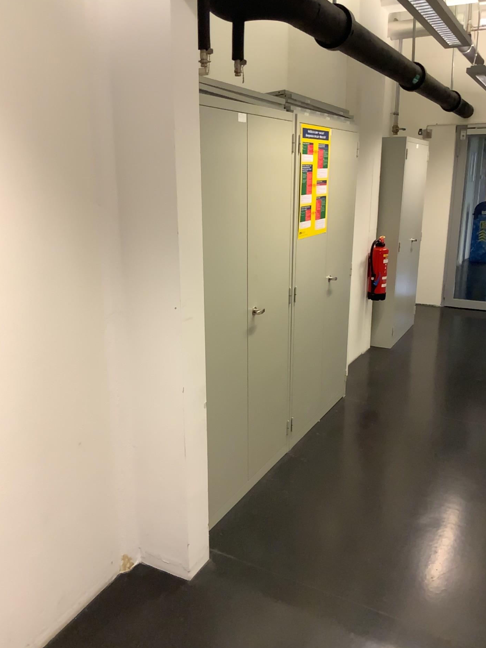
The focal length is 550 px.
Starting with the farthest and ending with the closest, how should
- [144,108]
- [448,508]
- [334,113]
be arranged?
[334,113] > [448,508] > [144,108]

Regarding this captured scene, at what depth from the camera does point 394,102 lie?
15.8ft

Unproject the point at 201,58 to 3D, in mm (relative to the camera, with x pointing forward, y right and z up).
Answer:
(2094, -158, 1010)

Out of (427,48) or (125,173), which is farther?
(427,48)

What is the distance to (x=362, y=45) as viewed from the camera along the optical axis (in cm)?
275

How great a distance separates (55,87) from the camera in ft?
5.59

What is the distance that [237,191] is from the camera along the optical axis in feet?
8.06

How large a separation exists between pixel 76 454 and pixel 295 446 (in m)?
1.64

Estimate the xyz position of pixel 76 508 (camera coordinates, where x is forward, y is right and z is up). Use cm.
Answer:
(206, -62, -69)

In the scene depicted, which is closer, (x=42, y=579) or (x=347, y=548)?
(x=42, y=579)

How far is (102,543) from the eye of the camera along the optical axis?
2227mm

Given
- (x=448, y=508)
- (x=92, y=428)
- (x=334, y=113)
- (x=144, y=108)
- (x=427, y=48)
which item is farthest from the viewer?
(x=427, y=48)

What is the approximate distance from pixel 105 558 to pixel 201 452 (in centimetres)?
60

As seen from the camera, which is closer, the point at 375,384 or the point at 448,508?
the point at 448,508

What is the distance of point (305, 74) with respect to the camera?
3.74 m

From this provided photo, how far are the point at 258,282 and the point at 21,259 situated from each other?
1329 millimetres

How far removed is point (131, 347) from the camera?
2.14 meters

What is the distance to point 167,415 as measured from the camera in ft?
6.88

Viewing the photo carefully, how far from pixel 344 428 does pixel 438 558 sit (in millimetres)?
1280

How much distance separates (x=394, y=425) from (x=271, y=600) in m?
1.75

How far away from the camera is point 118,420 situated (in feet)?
7.25

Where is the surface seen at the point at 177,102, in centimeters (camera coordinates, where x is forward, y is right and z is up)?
(180, -21, 72)

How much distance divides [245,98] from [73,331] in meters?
1.32
